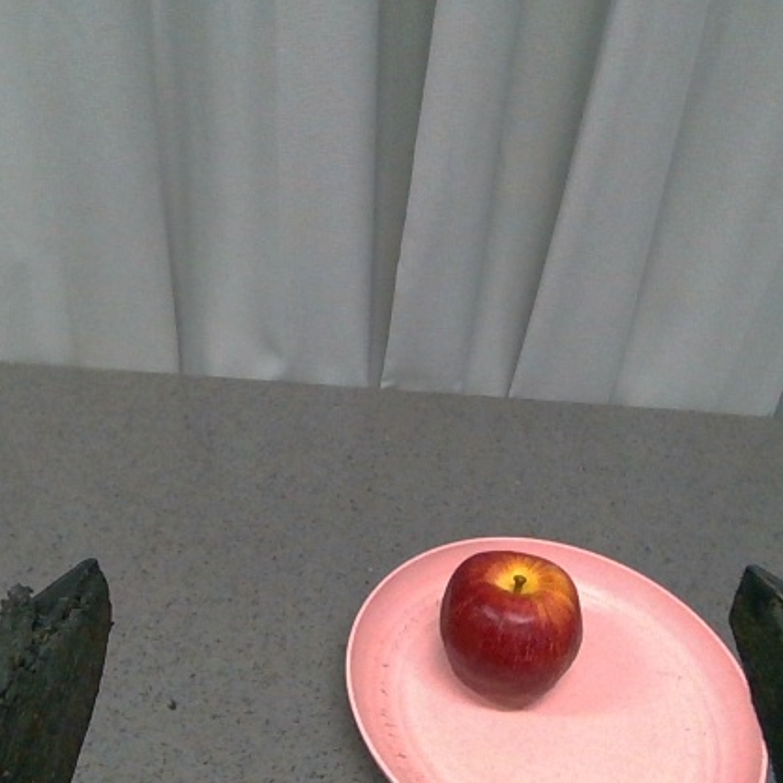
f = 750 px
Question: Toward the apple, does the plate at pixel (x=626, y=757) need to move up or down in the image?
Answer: Up.

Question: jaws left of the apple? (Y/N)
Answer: Y.

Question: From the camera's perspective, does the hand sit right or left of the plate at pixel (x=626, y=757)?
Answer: Left.

